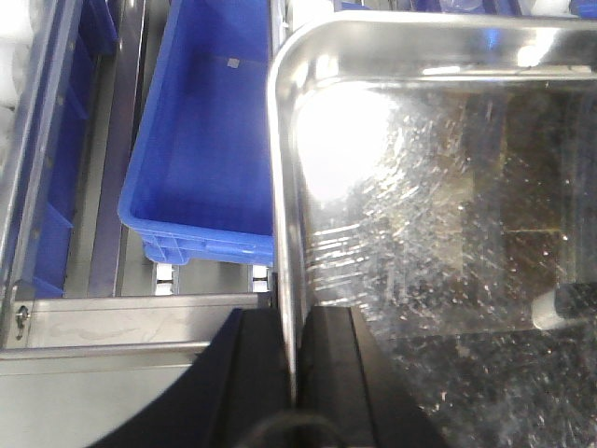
1. Which one is farther, camera-wise: the surface at (535, 52) or the surface at (108, 264)?
the surface at (108, 264)
2. Which one is farther, camera-wise: the surface at (566, 238) or the surface at (285, 215)?
the surface at (566, 238)
3. Which one is farther, camera-wise: the surface at (240, 181) or the surface at (400, 212)?
the surface at (240, 181)
4. What depth would a depth sensor at the camera report for the silver tray at (420, 215), in meters?
0.174 metres
5. From where this photo was taken, how far away is the surface at (429, 313), in meters?
0.168 metres
